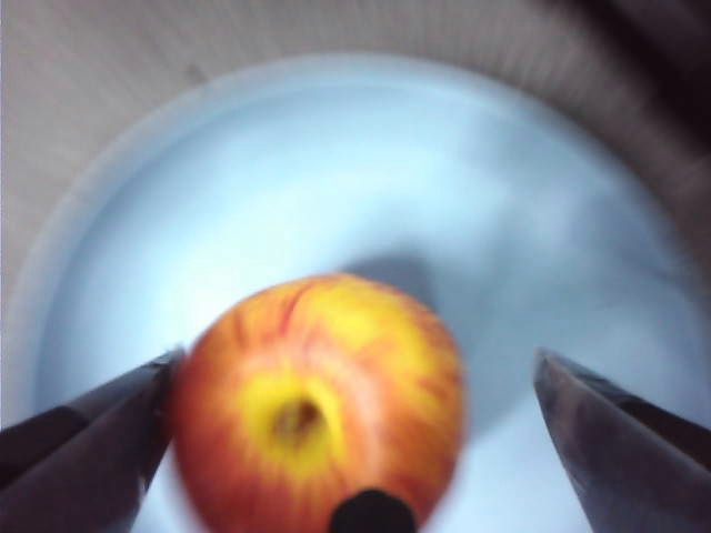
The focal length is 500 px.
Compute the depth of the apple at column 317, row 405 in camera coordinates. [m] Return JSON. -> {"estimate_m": 0.10}
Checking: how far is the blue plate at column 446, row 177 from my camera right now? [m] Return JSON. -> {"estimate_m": 0.15}
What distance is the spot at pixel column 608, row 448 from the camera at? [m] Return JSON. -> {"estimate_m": 0.08}
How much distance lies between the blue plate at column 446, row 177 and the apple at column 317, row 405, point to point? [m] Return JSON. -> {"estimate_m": 0.08}
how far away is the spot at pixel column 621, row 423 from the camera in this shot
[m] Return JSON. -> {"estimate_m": 0.08}
